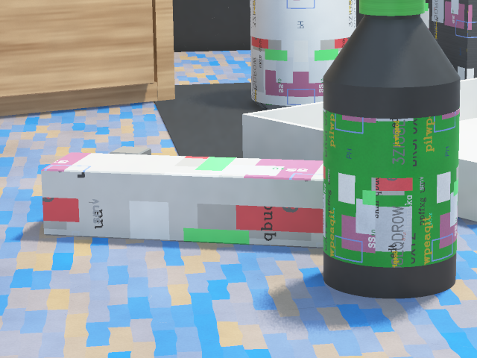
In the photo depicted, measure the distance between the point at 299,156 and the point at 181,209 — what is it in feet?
0.527

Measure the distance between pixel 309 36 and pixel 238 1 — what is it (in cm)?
43.9

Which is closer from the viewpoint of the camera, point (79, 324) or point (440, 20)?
point (79, 324)

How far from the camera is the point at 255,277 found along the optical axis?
0.655m

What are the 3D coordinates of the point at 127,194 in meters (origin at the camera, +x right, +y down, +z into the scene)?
(-0.059, 0.008, 0.719)

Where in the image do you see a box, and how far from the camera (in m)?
[185, 199], 0.713 m

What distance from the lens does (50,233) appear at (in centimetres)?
73.5

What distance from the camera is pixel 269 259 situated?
0.683 meters

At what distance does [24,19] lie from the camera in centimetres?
107.4

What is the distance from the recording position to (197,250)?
0.703m

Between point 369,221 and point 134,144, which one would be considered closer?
point 369,221

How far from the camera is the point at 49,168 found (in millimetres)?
728

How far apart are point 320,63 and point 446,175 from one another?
18.47 inches

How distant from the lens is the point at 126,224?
72.4cm

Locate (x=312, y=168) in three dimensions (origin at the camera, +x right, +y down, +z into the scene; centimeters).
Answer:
(3.9, -0.5, 71.8)

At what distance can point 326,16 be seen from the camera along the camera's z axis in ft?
3.506

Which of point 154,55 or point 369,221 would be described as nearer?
point 369,221

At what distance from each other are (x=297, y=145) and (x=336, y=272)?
0.771 ft
